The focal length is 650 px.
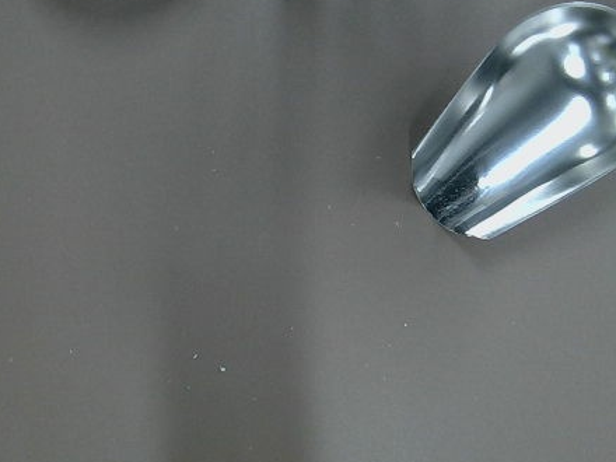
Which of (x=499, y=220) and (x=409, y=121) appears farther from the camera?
(x=409, y=121)

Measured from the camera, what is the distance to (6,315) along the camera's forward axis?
0.421m

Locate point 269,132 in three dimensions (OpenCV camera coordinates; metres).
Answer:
(-0.024, -0.063, 0.413)

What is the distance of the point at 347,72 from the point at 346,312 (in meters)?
0.151

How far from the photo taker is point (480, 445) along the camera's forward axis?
38.9 centimetres

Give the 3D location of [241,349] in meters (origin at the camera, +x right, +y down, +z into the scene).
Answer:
(-0.042, 0.075, 0.406)

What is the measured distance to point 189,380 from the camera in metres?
0.408

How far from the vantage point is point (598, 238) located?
1.280 ft

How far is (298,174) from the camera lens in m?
0.409

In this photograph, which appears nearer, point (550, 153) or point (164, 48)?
point (550, 153)

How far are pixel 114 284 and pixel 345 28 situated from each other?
0.722 feet

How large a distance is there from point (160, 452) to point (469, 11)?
1.108 ft

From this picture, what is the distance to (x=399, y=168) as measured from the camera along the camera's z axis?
0.404 metres

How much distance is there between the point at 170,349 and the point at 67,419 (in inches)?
3.19

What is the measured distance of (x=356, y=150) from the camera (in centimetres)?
40.7

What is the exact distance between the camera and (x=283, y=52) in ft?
1.361

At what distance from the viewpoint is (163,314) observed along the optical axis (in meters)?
0.412

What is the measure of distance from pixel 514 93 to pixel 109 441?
327 millimetres

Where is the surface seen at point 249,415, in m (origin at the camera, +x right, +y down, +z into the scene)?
(-0.036, 0.115, 0.403)

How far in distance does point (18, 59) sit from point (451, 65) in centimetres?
28.2

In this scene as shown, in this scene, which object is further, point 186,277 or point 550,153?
point 186,277
